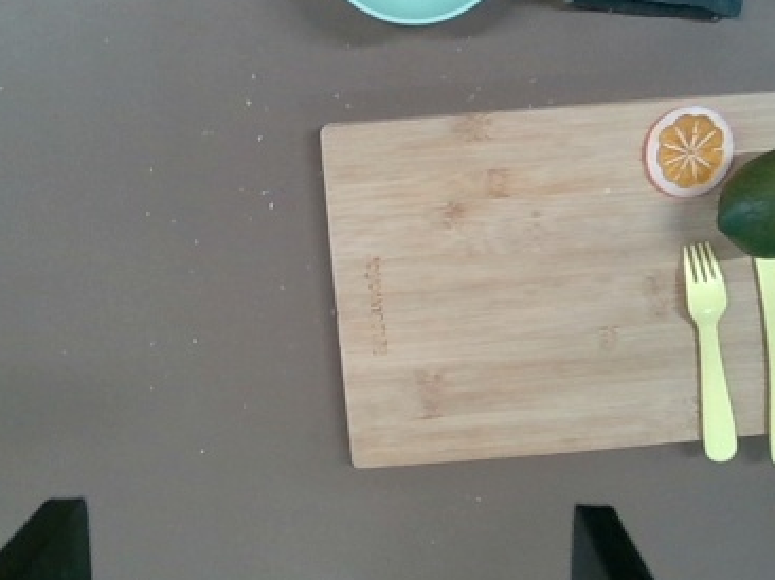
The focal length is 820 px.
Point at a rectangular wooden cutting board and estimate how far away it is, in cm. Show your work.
Location: (560, 274)
Endpoints: (576, 107), (603, 447)
Span in pixels = √((603 - 576)² + (447 - 107)²) = 341 px
Physical span ≈ 23.8 cm
Depth = focal length × physical span / span in pixels = 820 × 23.8 / 341 = 57.2 cm
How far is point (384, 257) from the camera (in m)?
0.539
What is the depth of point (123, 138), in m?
0.532
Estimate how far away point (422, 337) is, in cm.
55.2
